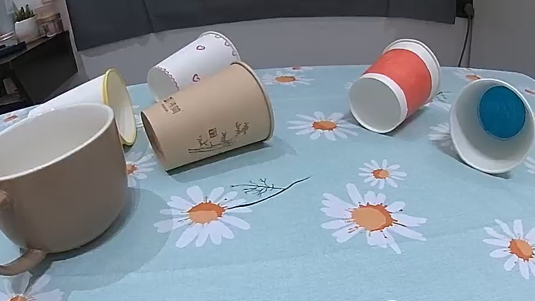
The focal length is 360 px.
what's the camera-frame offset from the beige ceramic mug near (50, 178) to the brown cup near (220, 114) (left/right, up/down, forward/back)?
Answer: 8.5 cm to the right, then 5.2 cm up, then 8.9 cm forward.
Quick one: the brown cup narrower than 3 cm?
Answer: No.
